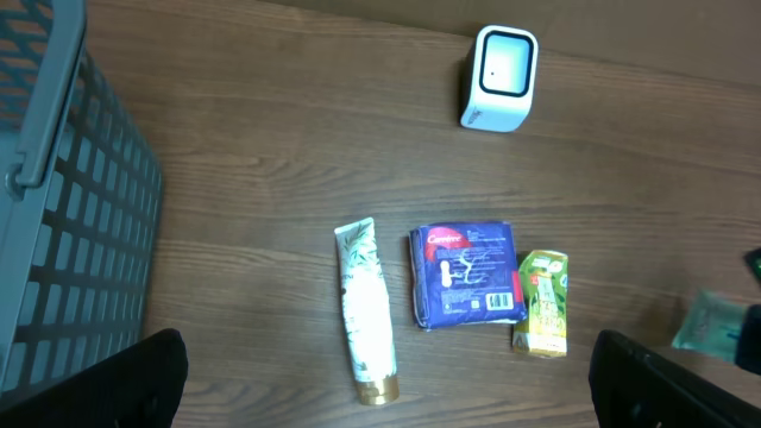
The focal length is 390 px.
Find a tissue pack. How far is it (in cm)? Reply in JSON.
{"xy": [469, 291], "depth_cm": 45.7}
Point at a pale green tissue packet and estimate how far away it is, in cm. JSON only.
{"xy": [711, 327], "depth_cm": 46.7}
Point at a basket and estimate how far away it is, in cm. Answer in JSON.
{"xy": [80, 168], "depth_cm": 28.0}
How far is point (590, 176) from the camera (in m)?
0.593
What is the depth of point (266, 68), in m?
0.552
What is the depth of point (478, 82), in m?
0.520
